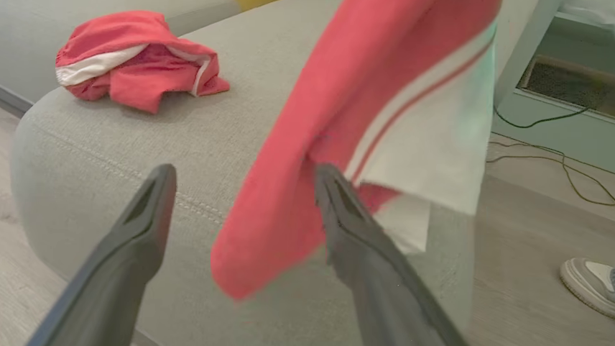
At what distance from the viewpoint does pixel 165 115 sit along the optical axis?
38.2 cm

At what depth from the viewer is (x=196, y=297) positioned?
34.5 cm

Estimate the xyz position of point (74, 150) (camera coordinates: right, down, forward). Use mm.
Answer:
(-260, -23, 357)

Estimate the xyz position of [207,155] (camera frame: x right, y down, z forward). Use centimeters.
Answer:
(-10.3, -1.8, 35.1)

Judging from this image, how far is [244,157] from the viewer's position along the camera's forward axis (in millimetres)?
354

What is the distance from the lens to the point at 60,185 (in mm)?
359

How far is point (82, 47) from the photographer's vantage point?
1.129 feet

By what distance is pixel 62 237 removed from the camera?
0.397m

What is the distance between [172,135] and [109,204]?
97mm

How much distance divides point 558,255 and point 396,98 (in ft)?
3.079

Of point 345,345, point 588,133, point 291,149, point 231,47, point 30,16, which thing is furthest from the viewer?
point 588,133

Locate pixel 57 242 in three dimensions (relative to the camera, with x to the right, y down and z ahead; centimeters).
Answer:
(-31.5, 9.0, 41.1)

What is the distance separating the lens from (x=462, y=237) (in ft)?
1.132

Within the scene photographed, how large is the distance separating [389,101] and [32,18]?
82.5 centimetres

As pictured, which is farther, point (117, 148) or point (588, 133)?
point (588, 133)

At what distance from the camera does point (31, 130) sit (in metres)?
0.377

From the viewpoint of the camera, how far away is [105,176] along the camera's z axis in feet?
1.131

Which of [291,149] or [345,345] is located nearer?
[291,149]

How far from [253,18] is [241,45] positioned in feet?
0.665

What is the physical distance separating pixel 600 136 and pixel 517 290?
2.644 ft

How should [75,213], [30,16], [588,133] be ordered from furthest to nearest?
[588,133] > [30,16] > [75,213]

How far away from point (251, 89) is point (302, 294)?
0.257m

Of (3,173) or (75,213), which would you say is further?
(3,173)
